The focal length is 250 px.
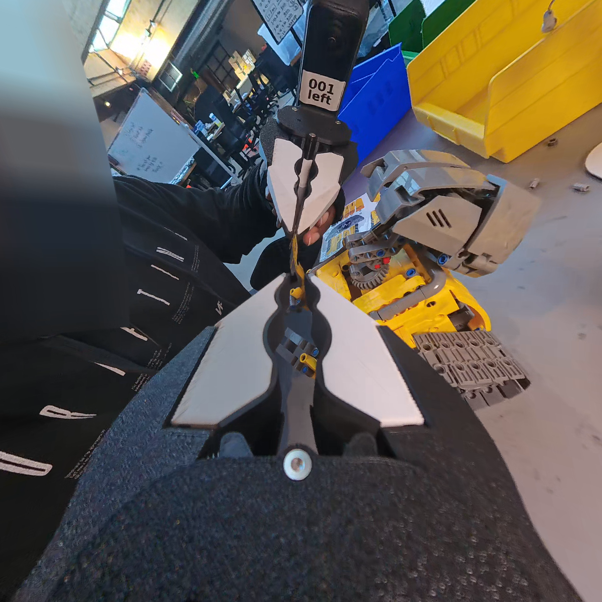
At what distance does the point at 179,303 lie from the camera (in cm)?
33.0

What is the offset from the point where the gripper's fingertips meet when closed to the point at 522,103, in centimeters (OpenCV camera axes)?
(21.4, -17.6, 9.2)

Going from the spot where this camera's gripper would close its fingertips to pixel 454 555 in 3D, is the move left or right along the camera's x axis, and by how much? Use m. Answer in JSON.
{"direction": "right", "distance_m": 0.025}

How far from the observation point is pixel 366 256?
0.539 feet

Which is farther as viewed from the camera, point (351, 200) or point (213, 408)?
point (351, 200)

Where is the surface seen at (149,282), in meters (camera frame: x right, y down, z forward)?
(-0.187, -0.023, 0.312)

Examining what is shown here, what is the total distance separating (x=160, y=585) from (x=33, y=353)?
0.29m

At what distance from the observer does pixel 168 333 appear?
30.8cm

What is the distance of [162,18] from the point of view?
4.61 metres

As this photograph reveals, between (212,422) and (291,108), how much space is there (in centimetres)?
28.4

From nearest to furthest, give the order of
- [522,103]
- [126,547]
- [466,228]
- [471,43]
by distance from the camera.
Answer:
1. [126,547]
2. [466,228]
3. [522,103]
4. [471,43]

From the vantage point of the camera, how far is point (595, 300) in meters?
0.18

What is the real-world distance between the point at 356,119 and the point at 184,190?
34.7cm

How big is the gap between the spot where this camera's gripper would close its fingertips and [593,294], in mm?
216

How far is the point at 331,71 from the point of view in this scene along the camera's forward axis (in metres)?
0.21

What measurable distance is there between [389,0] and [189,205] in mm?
2578

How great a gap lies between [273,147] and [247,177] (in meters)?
0.21

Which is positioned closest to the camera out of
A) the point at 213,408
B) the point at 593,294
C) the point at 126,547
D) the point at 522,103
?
the point at 126,547

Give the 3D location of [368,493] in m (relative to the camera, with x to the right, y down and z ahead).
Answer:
(0.013, 0.036, 0.047)

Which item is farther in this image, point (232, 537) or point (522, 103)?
point (522, 103)

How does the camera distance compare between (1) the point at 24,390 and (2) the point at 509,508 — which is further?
(1) the point at 24,390

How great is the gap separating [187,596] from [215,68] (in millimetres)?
6896

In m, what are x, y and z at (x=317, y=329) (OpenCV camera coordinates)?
(0.007, 0.012, 0.107)

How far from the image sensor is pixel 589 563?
13.1cm

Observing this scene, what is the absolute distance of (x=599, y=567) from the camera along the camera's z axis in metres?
0.13

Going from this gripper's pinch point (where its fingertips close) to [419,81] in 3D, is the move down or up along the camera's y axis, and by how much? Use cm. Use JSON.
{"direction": "up", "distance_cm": 31.7}

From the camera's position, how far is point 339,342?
88 millimetres
